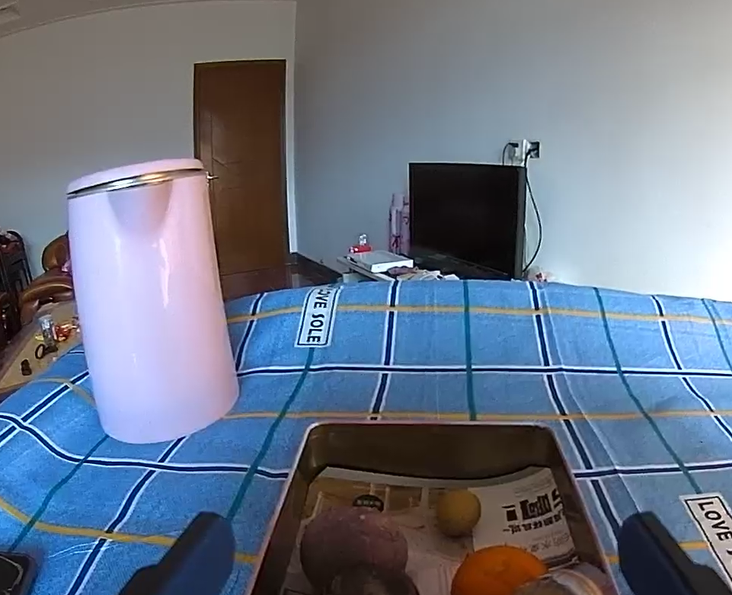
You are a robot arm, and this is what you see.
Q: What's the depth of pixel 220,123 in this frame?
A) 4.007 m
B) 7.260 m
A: A
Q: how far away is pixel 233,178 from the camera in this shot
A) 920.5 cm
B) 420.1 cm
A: B
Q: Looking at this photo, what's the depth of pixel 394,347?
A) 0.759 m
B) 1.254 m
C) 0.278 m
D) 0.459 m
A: D
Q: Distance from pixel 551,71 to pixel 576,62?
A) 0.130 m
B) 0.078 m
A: A
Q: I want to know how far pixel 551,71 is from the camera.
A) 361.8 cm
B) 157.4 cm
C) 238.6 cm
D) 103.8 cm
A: B
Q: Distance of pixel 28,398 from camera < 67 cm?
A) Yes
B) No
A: A
